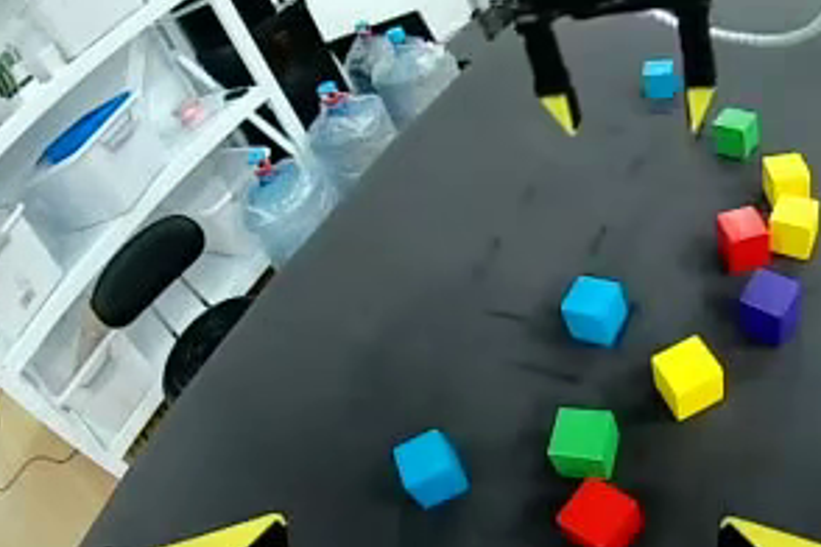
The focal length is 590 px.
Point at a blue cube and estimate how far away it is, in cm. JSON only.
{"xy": [431, 473], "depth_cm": 31.9}
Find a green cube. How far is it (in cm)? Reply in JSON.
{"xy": [587, 436], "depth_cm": 30.6}
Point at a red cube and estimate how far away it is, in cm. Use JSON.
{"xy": [598, 514], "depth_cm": 27.3}
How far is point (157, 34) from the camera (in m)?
1.66
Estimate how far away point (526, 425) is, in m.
0.36
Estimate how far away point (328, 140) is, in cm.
167.3
